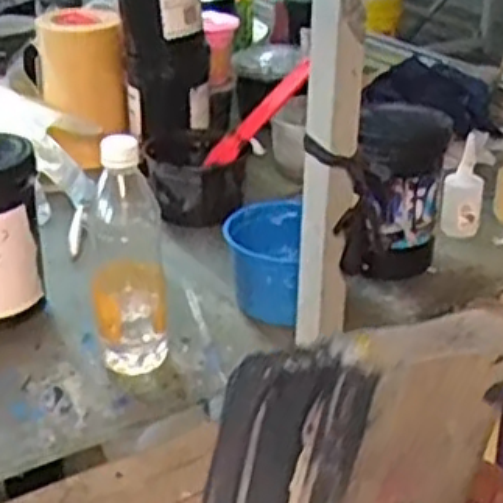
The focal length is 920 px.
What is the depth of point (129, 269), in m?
0.771
